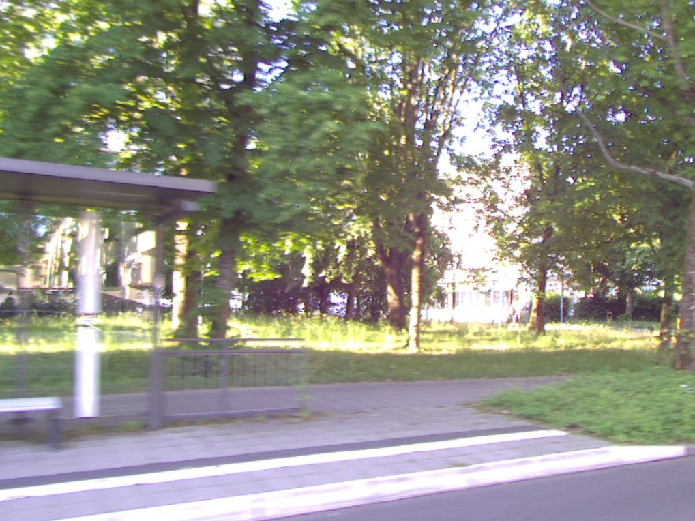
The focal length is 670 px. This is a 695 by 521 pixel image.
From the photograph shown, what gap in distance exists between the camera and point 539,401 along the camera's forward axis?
837 cm

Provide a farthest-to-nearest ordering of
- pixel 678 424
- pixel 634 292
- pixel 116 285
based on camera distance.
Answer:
pixel 634 292 > pixel 116 285 > pixel 678 424

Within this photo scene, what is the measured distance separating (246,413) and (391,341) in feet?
38.4

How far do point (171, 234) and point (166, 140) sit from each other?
13.3 ft

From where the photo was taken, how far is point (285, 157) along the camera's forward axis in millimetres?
9331

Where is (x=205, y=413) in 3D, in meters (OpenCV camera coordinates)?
(-1.65, 1.71, 7.80)

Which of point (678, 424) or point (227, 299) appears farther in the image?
point (227, 299)

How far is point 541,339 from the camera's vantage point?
21.0 meters

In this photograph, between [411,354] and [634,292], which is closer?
[411,354]

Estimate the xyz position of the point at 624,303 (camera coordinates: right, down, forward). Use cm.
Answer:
(2032, 299, 4839)

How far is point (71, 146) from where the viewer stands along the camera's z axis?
987 cm

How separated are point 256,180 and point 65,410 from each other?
5070 mm

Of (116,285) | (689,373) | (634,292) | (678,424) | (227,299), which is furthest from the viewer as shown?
(634,292)

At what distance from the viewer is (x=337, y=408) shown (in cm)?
850

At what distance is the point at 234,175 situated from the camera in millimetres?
12122

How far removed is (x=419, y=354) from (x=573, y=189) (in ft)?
16.5

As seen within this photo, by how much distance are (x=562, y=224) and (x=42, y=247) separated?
1267 centimetres

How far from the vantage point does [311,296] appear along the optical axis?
47.0 m

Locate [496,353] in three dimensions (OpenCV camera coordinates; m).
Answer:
(3.67, 2.20, 16.30)

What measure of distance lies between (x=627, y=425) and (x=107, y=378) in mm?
7700

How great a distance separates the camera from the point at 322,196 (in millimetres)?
14419

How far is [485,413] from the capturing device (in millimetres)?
8371

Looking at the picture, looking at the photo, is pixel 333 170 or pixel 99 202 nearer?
pixel 99 202
